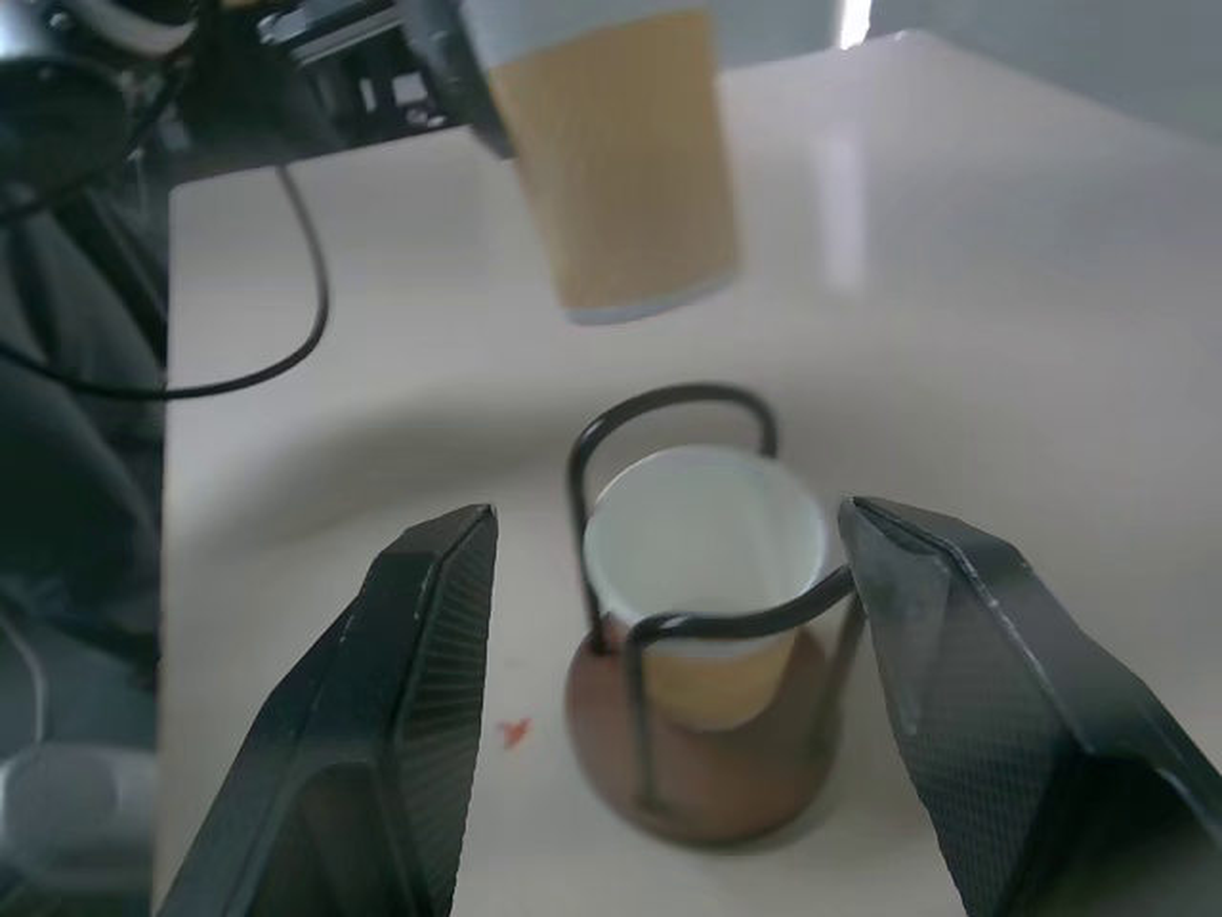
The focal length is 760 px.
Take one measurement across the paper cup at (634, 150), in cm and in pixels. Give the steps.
True size ~ 4.9 cm
Edges: (519, 164), (721, 140)
Size in the image = sqrt((721 - 519)**2 + (164 - 140)**2) = 203 px
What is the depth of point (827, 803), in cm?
25.6
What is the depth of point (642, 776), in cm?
26.6
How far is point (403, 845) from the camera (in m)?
0.064
